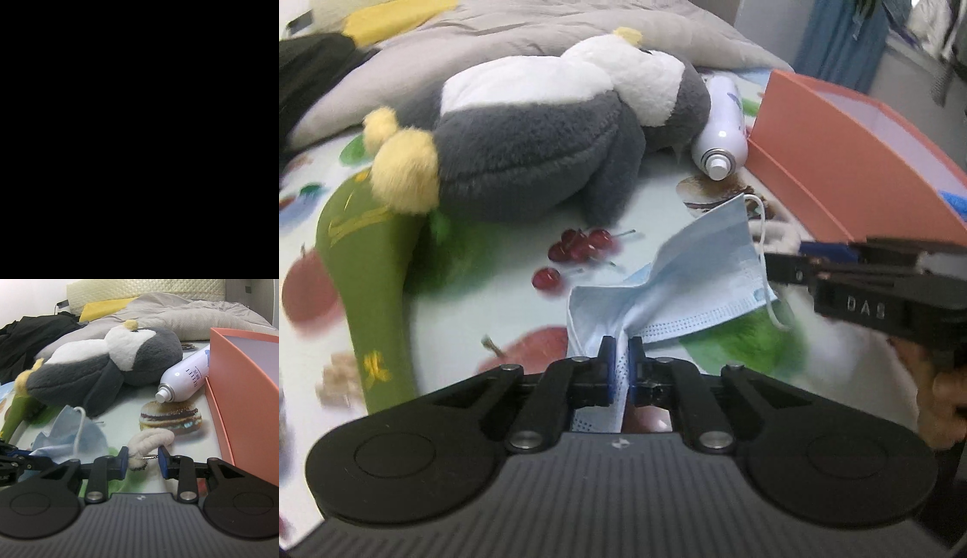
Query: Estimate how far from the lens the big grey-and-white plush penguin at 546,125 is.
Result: 16.9 centimeters
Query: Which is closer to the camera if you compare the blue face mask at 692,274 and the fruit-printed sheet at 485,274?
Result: the blue face mask
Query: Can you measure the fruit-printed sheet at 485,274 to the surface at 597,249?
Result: 8.2 centimeters
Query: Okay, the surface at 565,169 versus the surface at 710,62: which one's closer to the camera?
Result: the surface at 565,169
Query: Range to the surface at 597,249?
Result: 23.4 centimeters
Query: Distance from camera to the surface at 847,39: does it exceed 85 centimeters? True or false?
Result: true
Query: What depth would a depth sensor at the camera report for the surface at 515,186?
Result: 16.6 centimeters
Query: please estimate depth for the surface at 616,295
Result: 16.7 centimeters
